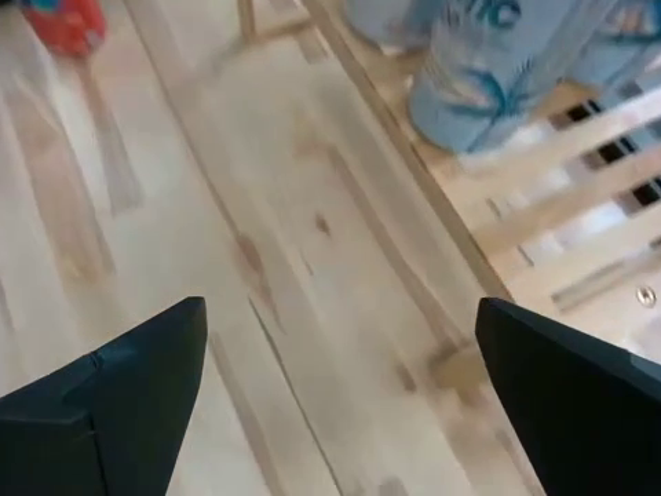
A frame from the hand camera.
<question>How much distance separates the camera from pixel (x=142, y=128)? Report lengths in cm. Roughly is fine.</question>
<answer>Depth: 41 centimeters.</answer>
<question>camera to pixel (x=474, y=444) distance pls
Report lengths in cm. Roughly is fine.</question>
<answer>The camera is 34 centimeters from pixel (x=474, y=444).</answer>
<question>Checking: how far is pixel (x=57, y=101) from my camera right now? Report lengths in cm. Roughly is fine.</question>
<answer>About 41 centimeters.</answer>
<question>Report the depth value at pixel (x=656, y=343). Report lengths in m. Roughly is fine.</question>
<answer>Close to 0.38 meters.</answer>
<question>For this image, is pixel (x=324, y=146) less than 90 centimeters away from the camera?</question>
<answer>yes</answer>
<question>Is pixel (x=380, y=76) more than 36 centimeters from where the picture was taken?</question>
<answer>no</answer>
